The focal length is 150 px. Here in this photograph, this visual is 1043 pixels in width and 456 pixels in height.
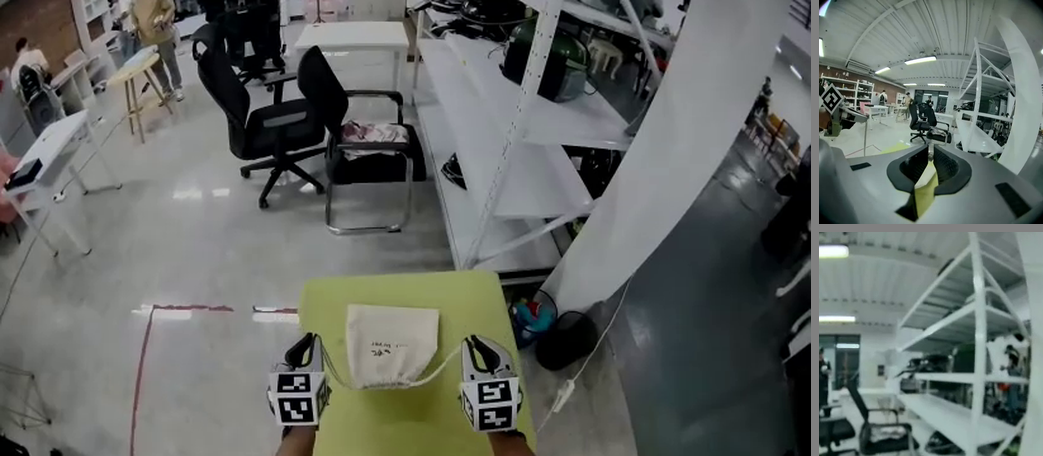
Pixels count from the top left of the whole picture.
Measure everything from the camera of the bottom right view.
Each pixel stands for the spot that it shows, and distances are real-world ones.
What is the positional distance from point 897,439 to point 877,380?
400.0cm

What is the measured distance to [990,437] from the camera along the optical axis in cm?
87.3

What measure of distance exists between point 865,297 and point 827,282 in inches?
39.13

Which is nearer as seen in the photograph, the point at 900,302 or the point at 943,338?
the point at 943,338

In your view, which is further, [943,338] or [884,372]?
[884,372]

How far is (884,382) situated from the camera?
4.87 m

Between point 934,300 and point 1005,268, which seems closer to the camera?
point 1005,268

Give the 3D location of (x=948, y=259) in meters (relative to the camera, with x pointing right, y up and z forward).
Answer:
(0.295, 1.372, 2.500)

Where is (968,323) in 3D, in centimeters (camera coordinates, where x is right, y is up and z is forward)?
(28.2, 16.4, 121.4)

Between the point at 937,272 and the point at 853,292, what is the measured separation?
6.516 feet

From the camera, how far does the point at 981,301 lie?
0.88m

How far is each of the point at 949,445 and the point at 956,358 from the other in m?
0.89

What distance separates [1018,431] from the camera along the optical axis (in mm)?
954

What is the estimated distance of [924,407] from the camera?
1.69 meters

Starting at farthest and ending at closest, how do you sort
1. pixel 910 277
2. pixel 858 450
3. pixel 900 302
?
pixel 900 302, pixel 910 277, pixel 858 450

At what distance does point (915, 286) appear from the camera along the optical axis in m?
3.37

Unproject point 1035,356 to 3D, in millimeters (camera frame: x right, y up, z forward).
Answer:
(694, -46, 953)

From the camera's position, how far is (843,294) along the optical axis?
3.34 meters

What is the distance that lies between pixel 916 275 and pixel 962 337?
189.7cm

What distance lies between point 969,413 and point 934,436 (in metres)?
0.45

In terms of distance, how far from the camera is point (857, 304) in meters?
3.81

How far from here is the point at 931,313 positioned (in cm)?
214.4

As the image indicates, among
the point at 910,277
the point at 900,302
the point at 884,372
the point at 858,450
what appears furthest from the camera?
the point at 884,372
